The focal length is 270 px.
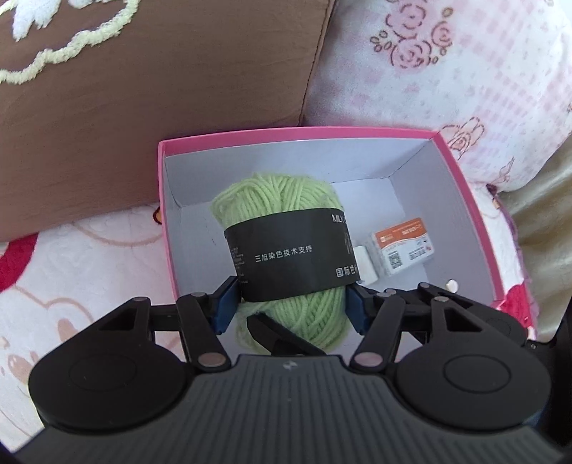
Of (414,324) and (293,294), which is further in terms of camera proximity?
(293,294)

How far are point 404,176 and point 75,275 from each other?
0.402m

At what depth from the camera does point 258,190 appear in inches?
5.36

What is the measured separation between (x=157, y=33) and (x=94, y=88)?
5.1 centimetres

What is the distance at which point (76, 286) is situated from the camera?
0.196 m

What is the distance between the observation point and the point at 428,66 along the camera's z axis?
0.620 ft

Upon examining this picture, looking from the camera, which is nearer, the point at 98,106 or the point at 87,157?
the point at 98,106

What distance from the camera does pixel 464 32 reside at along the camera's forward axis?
0.153 metres

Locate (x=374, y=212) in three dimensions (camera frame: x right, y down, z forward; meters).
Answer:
(0.107, -0.010, 0.323)

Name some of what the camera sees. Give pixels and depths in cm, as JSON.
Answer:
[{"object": "patterned blanket", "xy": [72, 271], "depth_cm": 19.9}, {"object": "brown embroidered cushion", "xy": [143, 107], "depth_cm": 14.3}, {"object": "light green yarn ball", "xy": [282, 200], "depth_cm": 13.6}, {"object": "orange-and-white small packet", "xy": [404, 250], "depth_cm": 27.7}, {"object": "pink floral pillow", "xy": [447, 71], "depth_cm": 19.4}, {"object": "open pink box", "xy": [297, 135], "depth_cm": 20.5}]

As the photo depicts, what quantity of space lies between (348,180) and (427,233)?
12.2 cm

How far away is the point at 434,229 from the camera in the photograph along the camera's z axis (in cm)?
29.2

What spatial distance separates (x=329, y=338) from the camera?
0.134 m

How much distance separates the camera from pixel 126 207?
231 mm

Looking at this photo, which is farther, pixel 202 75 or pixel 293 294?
pixel 202 75

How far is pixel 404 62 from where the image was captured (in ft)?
0.620

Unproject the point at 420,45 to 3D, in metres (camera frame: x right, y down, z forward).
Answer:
(0.113, -0.150, 0.171)

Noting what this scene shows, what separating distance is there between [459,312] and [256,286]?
3.65 inches
